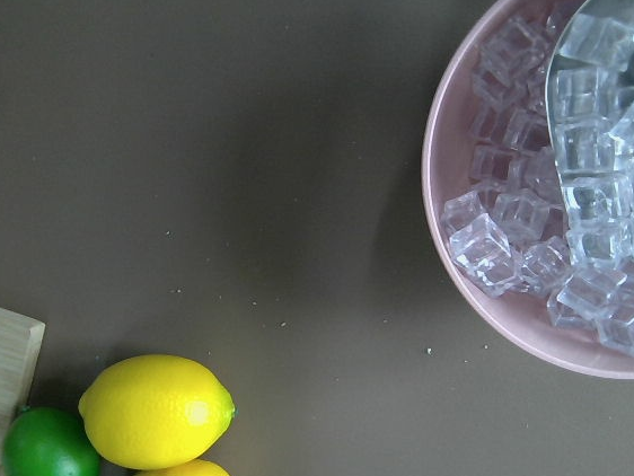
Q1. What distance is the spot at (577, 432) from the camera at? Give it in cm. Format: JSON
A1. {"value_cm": 34.3}

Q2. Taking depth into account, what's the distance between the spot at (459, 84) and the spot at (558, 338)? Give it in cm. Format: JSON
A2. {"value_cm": 14.3}

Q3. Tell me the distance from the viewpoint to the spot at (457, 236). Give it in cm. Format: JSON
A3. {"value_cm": 27.5}

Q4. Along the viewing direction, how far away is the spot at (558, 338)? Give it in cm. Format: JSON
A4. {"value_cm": 27.2}

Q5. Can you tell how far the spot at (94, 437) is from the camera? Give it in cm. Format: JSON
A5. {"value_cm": 30.4}

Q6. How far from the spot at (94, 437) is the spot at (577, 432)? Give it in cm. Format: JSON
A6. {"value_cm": 30.7}

